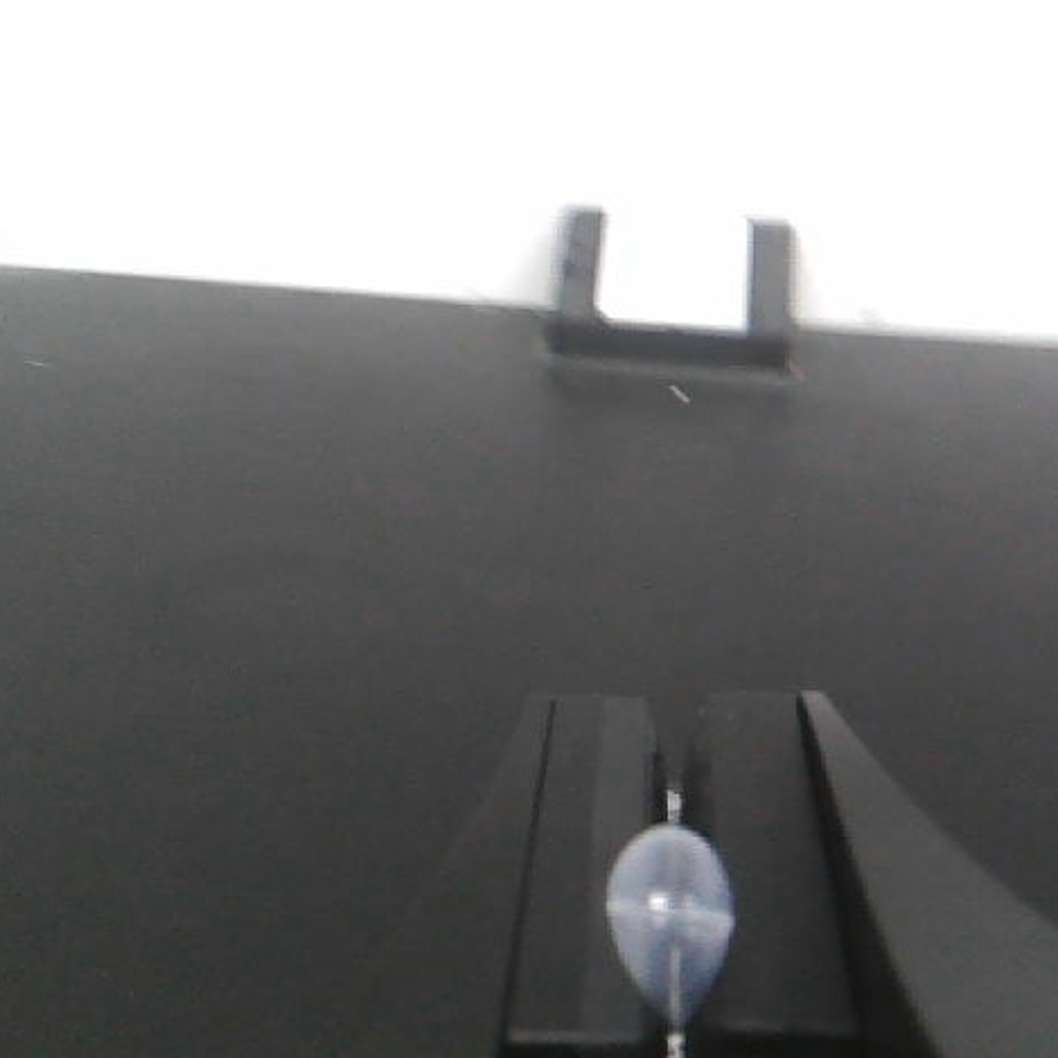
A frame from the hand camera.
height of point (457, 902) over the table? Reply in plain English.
Measured up from the table, point (457, 902) is at 19.1 cm.

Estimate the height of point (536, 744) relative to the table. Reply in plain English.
Point (536, 744) is 18.7 cm above the table.

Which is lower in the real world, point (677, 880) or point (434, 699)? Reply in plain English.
Of point (677, 880) and point (434, 699), point (434, 699) is lower.

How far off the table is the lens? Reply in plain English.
The camera is 26.1 cm above the table.

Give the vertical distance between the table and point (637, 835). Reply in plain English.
Point (637, 835) is 18.9 cm above the table.

